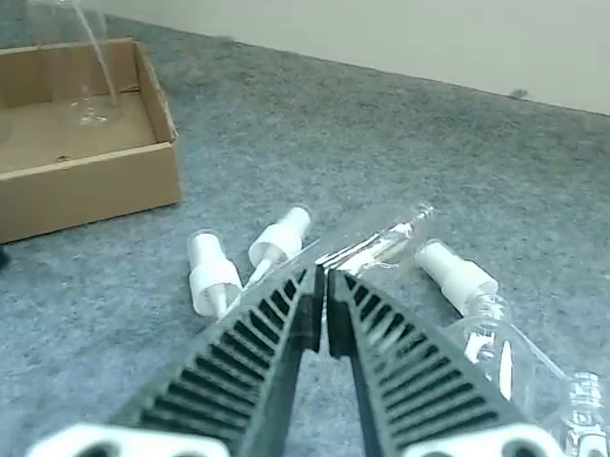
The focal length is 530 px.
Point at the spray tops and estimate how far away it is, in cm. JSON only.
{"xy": [209, 273], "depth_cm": 24.5}
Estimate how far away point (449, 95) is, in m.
0.444
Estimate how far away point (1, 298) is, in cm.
24.8
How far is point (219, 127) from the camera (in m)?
0.380
